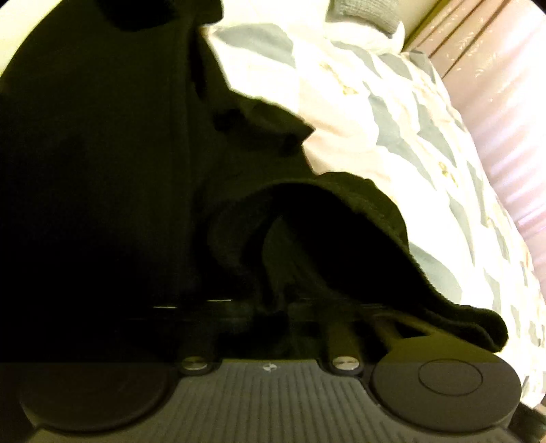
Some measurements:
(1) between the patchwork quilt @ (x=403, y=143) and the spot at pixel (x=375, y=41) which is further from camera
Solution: spot at pixel (x=375, y=41)
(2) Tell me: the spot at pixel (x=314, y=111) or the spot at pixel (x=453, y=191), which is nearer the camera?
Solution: spot at pixel (x=314, y=111)
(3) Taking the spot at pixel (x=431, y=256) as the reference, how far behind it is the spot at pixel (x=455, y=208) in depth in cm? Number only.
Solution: 15.2
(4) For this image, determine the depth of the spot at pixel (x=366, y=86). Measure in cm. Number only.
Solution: 28.6
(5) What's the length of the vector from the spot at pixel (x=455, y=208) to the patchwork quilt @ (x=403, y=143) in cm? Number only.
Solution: 19.5
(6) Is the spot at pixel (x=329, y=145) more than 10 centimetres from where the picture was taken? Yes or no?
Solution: Yes
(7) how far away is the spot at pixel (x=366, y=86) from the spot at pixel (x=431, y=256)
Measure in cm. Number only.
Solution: 23.2
